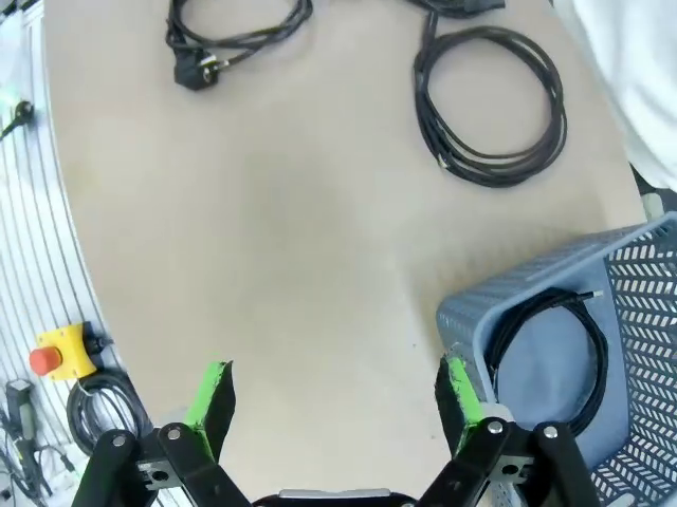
### Report the depth value at the emergency-stop button at (48, 360). Reply in plain English.
Looking through the camera, the emergency-stop button at (48, 360) is about 39.0 cm away.

### Give the 3D distance separating the emergency-stop button at (48, 360) and the spot at (154, 250). Reply in plain English.
Measured point to point, the emergency-stop button at (48, 360) and the spot at (154, 250) are 25.6 cm apart.

### Which is closer: the spot at (71, 316), the spot at (272, 472)? Reply in plain English.
Weighing the spot at (71, 316) against the spot at (272, 472) for camera distance, the nearer is the spot at (272, 472).

